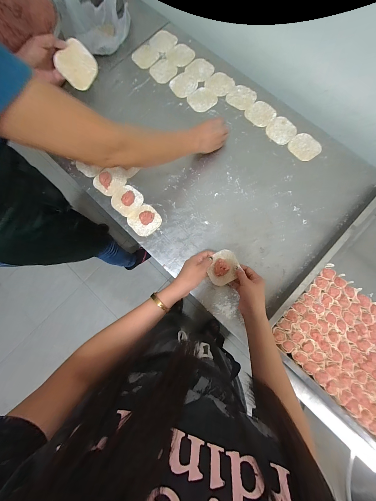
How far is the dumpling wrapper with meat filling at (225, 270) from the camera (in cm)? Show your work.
Opposite edges: (224, 249), (224, 286)
Real size ~ 8.7 cm
Size in the image = 286 - 249 = 37 px
Focal length ~ 200 px
Depth = focal length * real size / size in the image = 200 * 8.7 / 37 = 47.0 cm
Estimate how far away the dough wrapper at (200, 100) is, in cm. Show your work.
Opposite edges: (191, 108), (213, 93)
Real size ~ 8.1 cm
Size in the image = sqrt((213 - 191)**2 + (108 - 93)**2) = 27 px
Depth = focal length * real size / size in the image = 200 * 8.1 / 27 = 60.0 cm
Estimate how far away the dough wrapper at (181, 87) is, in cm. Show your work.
Opposite edges: (173, 93), (194, 77)
Real size ~ 8.3 cm
Size in the image = sqrt((194 - 173)**2 + (93 - 77)**2) = 26 px
Depth = focal length * real size / size in the image = 200 * 8.3 / 26 = 63.8 cm
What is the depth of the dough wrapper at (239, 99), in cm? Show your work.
Opposite edges: (231, 90), (252, 104)
Real size ~ 7.8 cm
Size in the image = sqrt((252 - 231)**2 + (104 - 90)**2) = 25 px
Depth = focal length * real size / size in the image = 200 * 7.8 / 25 = 62.4 cm
